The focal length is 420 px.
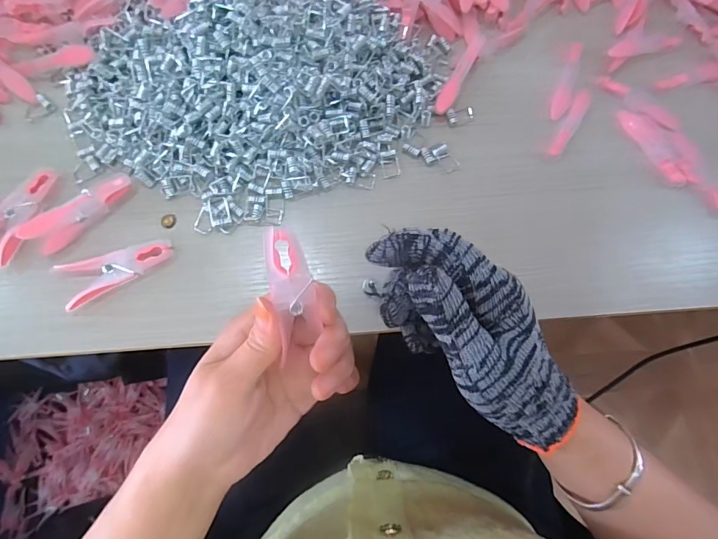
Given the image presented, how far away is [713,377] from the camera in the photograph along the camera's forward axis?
1.019 metres

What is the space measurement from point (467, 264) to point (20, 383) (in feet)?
3.874

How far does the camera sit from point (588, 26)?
1.225 ft

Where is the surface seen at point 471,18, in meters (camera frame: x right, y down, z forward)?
(0.099, -0.221, 0.366)

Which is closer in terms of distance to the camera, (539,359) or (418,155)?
(539,359)

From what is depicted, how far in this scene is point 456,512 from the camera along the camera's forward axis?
12.14 inches

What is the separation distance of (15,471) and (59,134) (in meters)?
0.932

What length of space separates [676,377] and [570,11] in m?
0.993

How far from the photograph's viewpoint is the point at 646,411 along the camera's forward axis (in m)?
0.985

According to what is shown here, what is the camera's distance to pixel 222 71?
312 mm

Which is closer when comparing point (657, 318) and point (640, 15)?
point (640, 15)

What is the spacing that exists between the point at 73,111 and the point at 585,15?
1.459ft

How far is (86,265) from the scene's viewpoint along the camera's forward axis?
30.0 centimetres

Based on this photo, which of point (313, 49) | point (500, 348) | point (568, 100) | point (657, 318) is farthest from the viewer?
point (657, 318)

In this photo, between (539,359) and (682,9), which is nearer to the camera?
(539,359)

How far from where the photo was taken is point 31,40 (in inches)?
13.00

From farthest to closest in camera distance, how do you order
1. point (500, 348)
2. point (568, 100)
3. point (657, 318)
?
point (657, 318) → point (568, 100) → point (500, 348)

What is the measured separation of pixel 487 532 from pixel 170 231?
0.983 feet

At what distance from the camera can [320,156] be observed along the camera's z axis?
1.071ft

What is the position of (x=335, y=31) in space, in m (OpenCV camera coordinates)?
(-0.018, -0.184, 0.322)

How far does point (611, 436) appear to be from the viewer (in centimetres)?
25.4

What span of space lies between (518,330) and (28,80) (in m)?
0.413

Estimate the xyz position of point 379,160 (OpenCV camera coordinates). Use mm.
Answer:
(17, -88, 334)
